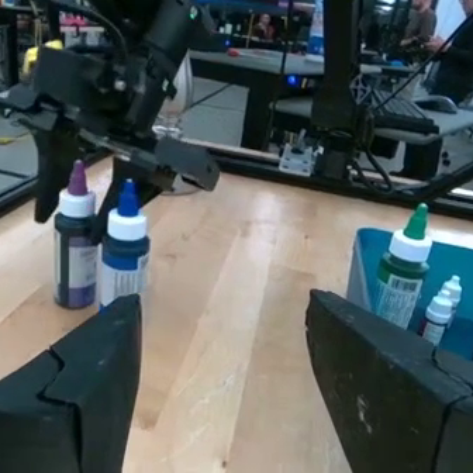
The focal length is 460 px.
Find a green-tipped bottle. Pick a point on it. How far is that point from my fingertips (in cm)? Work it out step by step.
Where the fingertips would meet: at (220, 303), depth: about 11.0 cm
Green-tipped bottle: at (406, 265), depth: about 32.6 cm
Ahead = object depth - fingertip depth = 32.6 - 11.0 = 21.6 cm
Right of the fingertips: about 15.4 cm
Down from the fingertips: about 1.1 cm
Total distance = sqrt(ahead^2 + right^2 + down^2) = sqrt(21.6^2 + 15.4^2 + 1.1^2) = 26.6 cm
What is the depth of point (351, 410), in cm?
8.3
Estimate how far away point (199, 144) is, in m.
0.820
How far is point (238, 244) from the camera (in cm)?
50.7
